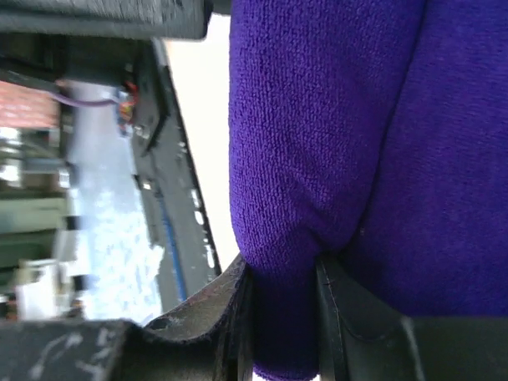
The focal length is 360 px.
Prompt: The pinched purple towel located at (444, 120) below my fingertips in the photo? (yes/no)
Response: No

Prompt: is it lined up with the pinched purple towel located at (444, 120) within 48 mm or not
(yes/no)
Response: No

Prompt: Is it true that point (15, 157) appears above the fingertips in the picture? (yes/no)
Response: Yes

